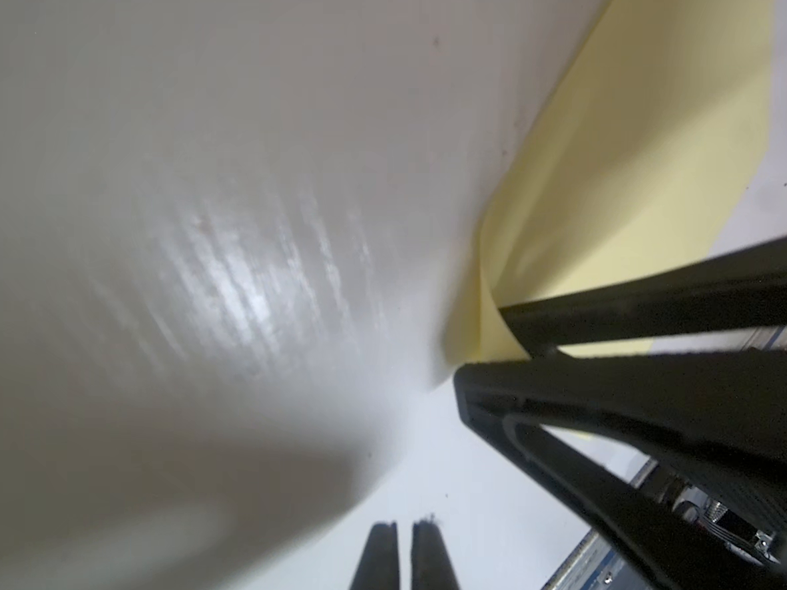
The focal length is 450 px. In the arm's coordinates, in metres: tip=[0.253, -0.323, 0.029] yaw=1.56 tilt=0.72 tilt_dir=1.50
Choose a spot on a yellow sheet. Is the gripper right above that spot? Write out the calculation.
Yellow sheet: at (681, 47)
Going straight down, the gripper lands at: (366, 499)
Gap right in the picture: about 0.097 m
Gap up in the picture: about 0.087 m
Picture right, in the arm's axes = (cos(yaw), sin(yaw)) = (cos(1.56), sin(1.56)) = (0.011, 1.000)
Picture up, in the arm's axes = (-sin(yaw), cos(yaw)) = (-1.000, 0.011)
Move = gap right * picture right + gap up * picture up = 0.097 * (0.011, 1.000) + 0.087 * (-1.000, 0.011) = (-0.086, 0.098) m
Goal = tip + move = (0.253, -0.323) + (-0.086, 0.098) = (0.167, -0.225) m
Distance to move = sqrt((-0.086)^2 + 0.098^2) = 0.130 m
Lined up (within 0.02 m)? 0.130 >= 0.02, so no
